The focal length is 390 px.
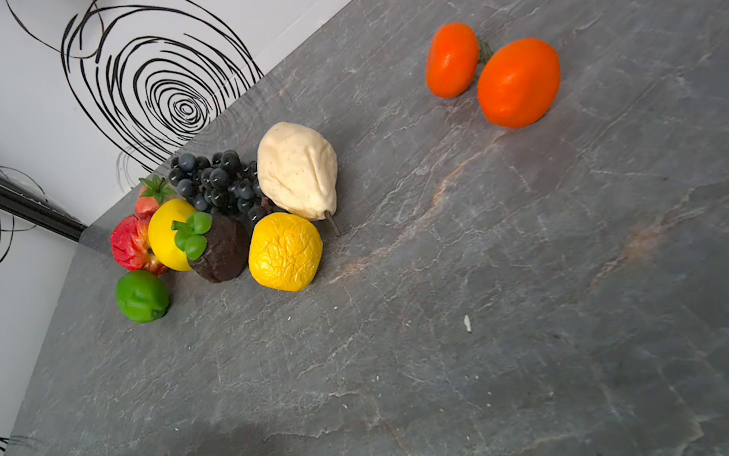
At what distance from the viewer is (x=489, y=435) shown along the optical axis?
0.185m

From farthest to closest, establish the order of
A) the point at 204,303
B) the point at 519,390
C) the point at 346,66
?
the point at 346,66, the point at 204,303, the point at 519,390

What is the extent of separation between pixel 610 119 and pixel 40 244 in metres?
0.965

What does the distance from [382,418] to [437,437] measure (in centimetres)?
3.5

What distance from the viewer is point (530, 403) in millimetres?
183

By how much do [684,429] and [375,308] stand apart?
156mm

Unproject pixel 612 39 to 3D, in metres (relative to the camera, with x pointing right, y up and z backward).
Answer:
(0.140, 0.099, -0.250)

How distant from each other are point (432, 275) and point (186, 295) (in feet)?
0.965

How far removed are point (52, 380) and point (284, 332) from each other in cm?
50.4

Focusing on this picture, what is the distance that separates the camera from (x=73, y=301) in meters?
0.623

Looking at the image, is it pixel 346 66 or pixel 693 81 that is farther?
pixel 346 66

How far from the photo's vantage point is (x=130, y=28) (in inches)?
20.84

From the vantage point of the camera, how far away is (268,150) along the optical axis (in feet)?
1.014

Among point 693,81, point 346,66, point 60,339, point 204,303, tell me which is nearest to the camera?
point 693,81

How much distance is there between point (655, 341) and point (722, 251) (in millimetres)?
43

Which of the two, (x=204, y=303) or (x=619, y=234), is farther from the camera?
(x=204, y=303)

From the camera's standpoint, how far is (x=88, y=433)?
40.8cm

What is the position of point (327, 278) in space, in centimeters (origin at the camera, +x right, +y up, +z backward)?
(-3.0, -3.8, -29.5)

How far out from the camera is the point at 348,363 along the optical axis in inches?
9.80

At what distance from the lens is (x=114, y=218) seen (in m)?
0.679

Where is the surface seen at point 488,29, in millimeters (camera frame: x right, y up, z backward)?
(89, 135, -313)

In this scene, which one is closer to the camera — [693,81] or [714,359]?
[714,359]

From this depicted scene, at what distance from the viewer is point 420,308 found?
238mm
